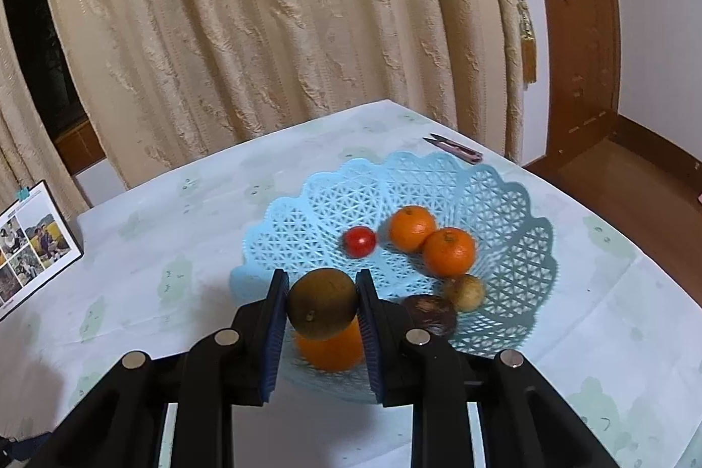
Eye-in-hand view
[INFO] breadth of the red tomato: 1 inch.
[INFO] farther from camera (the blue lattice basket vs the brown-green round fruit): The blue lattice basket.
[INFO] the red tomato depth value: 10 inches.
